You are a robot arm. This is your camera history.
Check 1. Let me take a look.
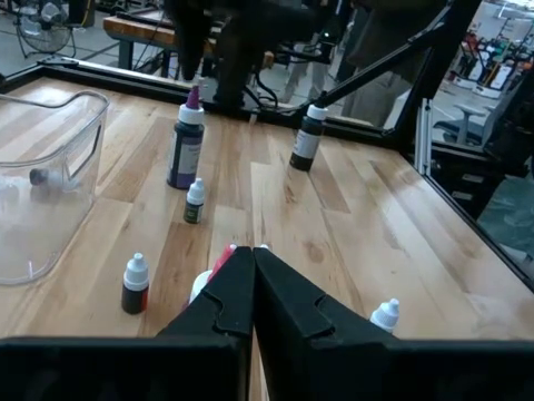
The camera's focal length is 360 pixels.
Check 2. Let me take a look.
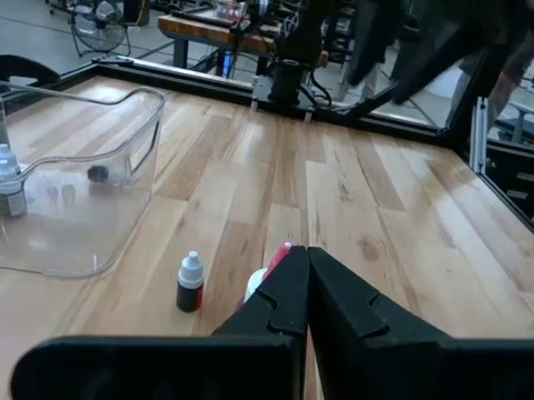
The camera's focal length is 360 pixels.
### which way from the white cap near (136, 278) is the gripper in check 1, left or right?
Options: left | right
right

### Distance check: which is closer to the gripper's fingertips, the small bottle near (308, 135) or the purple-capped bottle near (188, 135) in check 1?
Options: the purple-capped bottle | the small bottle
the purple-capped bottle

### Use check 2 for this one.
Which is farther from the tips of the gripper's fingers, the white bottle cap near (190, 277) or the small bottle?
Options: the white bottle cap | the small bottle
the small bottle

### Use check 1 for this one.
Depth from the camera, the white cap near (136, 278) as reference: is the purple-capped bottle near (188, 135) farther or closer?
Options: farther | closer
farther

